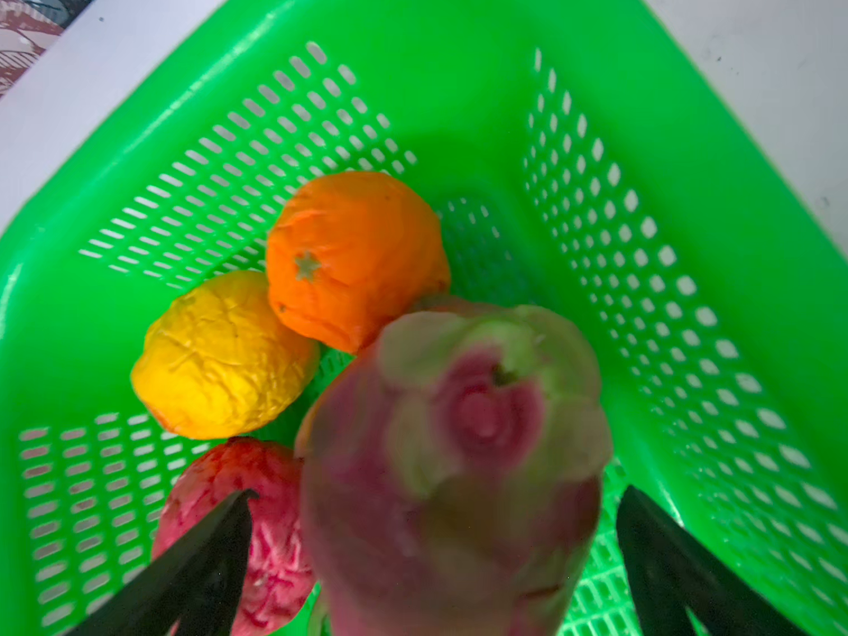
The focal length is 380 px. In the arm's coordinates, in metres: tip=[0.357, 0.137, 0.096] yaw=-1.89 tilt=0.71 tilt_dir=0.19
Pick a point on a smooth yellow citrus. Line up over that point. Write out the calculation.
Smooth yellow citrus: at (223, 368)
Spot straight below the gripper: (432, 509)
Offset right in the picture ≈ -0.094 m
Offset up in the picture ≈ 0.031 m
Picture right, in the arm's axes = (cos(yaw), sin(yaw)) = (cos(-1.89), sin(-1.89)) = (-0.314, -0.949)
Picture up, in the arm's axes = (-sin(yaw), cos(yaw)) = (0.949, -0.314)
Move = offset right * picture right + offset up * picture up = -0.094 * (-0.314, -0.949) + 0.031 * (0.949, -0.314) = (0.059, 0.079) m
New position = tip + move = (0.357, 0.137) + (0.059, 0.079) = (0.416, 0.216) m
Length of the move = sqrt(0.059^2 + 0.079^2) = 0.099 m
Lined up already (within 0.02 m)? 0.099 >= 0.02, so no
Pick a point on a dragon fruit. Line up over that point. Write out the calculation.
Dragon fruit: at (414, 478)
Spot straight below the gripper: (432, 509)
Offset right in the picture ≈ 0.003 m
Offset up in the picture ≈ 0.013 m
Picture right, in the arm's axes = (cos(yaw), sin(yaw)) = (cos(-1.89), sin(-1.89)) = (-0.314, -0.949)
Picture up, in the arm's axes = (-sin(yaw), cos(yaw)) = (0.949, -0.314)
Move = offset right * picture right + offset up * picture up = 0.003 * (-0.314, -0.949) + 0.013 * (0.949, -0.314) = (0.011, -0.007) m
New position = tip + move = (0.357, 0.137) + (0.011, -0.007) = (0.368, 0.130) m
Length of the move = sqrt(0.011^2 + (-0.007)^2) = 0.013 m
Lined up already (within 0.02 m)? 0.013 < 0.02, so yes
